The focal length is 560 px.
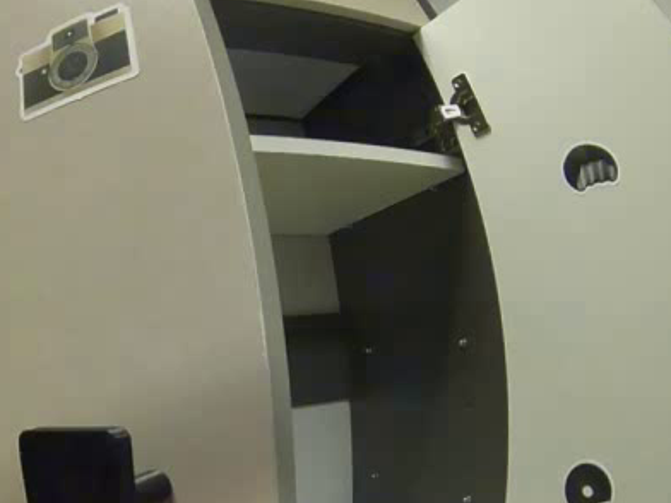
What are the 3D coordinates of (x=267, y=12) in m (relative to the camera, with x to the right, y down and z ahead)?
(-0.028, -0.204, 0.381)

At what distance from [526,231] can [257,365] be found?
31.0 centimetres

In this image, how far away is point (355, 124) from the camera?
54.8cm

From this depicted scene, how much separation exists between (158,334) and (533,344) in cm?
32.0

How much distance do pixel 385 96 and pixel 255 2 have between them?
173mm

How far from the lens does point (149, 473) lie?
0.398 feet

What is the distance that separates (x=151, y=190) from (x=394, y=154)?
0.261m

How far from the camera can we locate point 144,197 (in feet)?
0.477

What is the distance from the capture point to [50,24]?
17.0cm

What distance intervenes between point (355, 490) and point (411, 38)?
533 millimetres

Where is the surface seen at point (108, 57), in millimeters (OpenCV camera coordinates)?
(-65, -75, 160)

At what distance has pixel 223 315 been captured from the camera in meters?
0.135

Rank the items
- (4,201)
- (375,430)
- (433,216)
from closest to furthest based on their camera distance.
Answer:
(4,201)
(433,216)
(375,430)

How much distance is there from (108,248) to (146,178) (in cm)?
2.5

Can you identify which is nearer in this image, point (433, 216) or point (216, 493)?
point (216, 493)

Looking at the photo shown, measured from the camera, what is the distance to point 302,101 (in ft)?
1.899

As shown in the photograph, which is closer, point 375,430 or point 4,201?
point 4,201

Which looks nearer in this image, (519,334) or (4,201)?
(4,201)

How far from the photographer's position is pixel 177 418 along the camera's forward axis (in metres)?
0.128

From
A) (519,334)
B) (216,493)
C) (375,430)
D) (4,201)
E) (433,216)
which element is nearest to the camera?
(216,493)

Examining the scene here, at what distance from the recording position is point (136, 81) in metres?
0.156

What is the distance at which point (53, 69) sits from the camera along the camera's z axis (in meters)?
0.164

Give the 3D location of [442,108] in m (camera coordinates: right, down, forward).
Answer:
(0.096, -0.131, 0.430)
